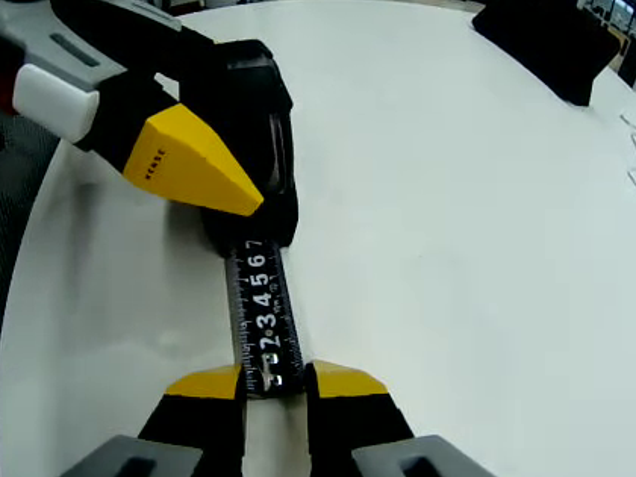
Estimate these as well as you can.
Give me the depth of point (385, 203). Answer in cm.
18.4 centimeters.
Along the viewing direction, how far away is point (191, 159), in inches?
4.0 inches.
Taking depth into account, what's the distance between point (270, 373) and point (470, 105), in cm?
27.6 centimeters.
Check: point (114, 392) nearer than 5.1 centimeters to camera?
No.
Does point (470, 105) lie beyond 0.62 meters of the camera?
No.
